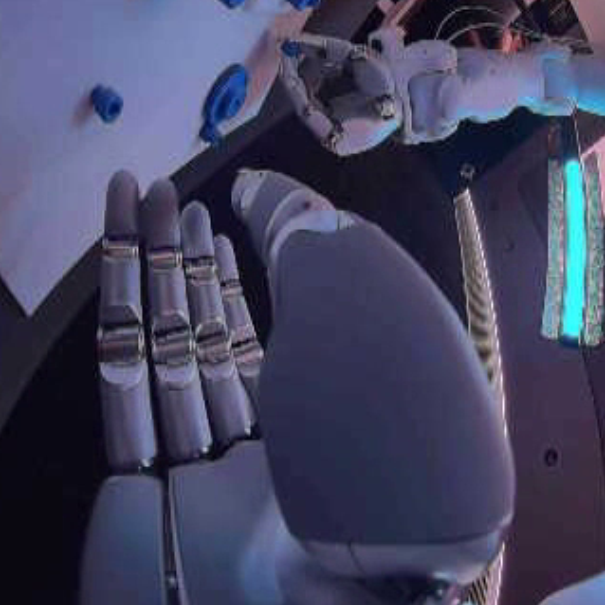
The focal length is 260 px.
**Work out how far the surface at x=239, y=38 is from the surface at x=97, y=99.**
around 15.1 centimeters

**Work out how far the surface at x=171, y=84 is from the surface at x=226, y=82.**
around 7.7 centimeters

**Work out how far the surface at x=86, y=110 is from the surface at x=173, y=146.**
around 13.8 centimeters

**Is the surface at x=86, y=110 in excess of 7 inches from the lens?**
no

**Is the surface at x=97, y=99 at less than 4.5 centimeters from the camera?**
no

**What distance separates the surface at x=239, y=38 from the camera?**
around 18.1 centimeters

